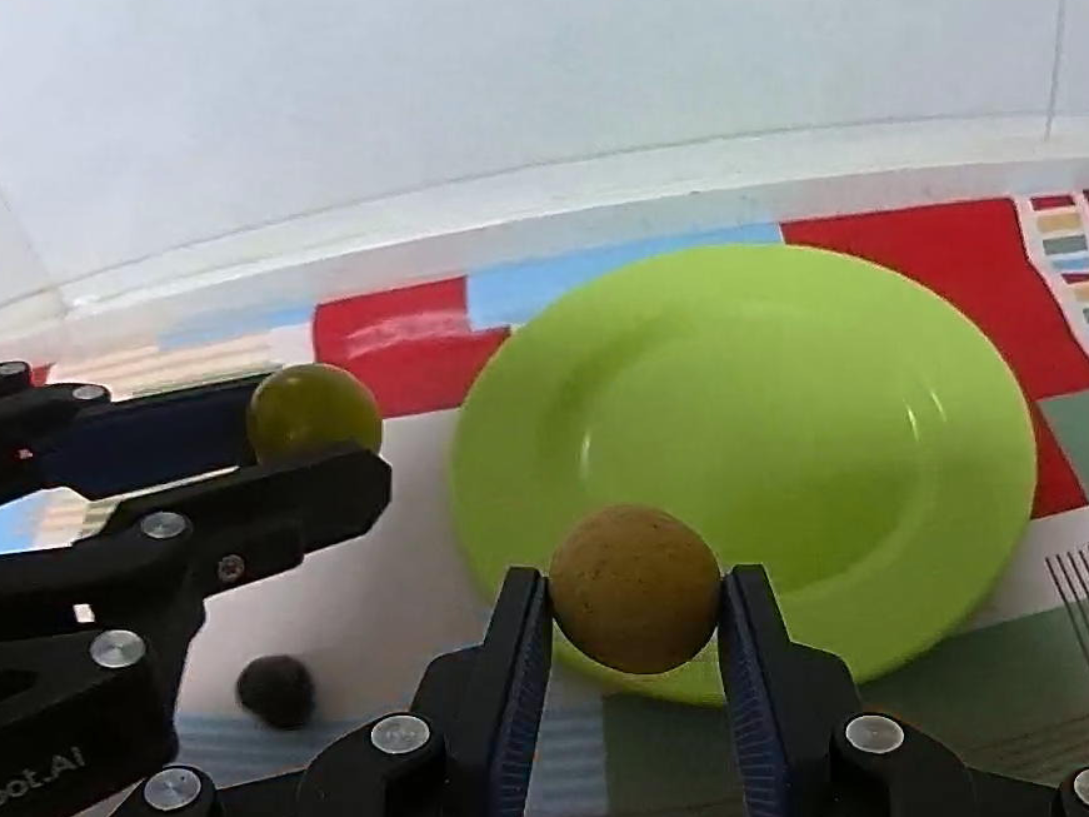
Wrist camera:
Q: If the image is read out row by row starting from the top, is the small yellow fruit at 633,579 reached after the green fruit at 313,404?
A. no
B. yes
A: B
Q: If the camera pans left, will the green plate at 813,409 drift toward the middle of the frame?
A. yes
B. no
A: B
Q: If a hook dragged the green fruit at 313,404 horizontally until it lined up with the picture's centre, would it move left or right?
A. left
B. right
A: B
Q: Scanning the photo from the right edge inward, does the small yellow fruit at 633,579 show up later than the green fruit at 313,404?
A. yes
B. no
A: B
